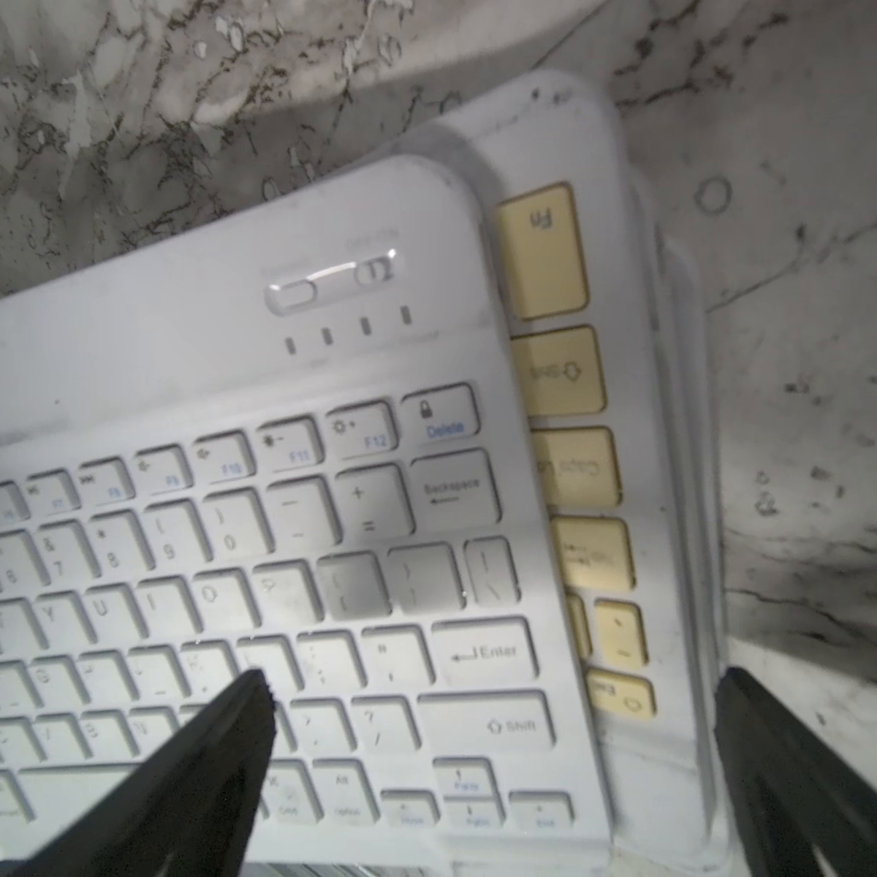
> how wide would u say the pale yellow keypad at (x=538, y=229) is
Around 1.2 cm.
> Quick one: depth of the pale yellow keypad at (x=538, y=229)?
Around 7.8 cm.
